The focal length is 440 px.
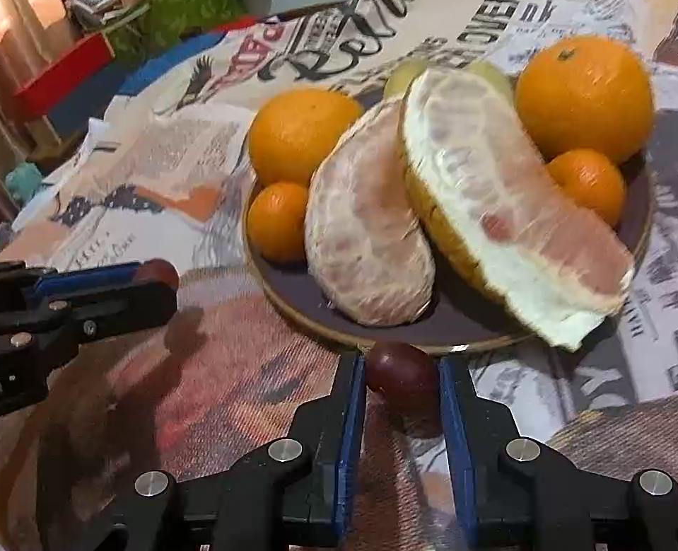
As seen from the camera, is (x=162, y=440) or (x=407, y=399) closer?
(x=407, y=399)

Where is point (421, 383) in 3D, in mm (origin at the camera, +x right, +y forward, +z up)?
(22, 117, -30)

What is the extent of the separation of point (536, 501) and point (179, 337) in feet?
0.533

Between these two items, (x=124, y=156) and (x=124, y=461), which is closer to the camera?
(x=124, y=461)

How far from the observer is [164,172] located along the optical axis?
28.4 centimetres

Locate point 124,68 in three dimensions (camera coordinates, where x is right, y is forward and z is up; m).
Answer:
(-0.591, 0.974, 0.535)

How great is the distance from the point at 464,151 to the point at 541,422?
0.092 meters

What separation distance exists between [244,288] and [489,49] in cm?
30.6

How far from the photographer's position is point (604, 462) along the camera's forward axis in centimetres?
10.5

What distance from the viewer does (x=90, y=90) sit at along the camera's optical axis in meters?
0.915

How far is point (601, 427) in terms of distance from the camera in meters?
0.112

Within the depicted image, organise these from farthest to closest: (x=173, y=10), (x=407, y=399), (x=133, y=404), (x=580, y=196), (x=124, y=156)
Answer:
(x=173, y=10), (x=124, y=156), (x=133, y=404), (x=580, y=196), (x=407, y=399)

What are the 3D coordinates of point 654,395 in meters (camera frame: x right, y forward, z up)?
(0.101, 0.112, -0.041)

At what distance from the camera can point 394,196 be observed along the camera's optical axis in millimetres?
159

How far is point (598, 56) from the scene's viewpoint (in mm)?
142

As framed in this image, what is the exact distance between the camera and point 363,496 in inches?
4.83

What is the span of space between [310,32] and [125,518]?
0.467 m

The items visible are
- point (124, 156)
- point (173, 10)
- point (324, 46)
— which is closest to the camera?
point (124, 156)

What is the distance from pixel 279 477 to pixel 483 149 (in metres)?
0.119

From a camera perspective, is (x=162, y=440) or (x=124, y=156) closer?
(x=162, y=440)

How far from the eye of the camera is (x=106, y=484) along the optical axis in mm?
143

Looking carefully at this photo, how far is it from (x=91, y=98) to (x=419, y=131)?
110.3 cm

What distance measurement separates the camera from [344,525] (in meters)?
0.069
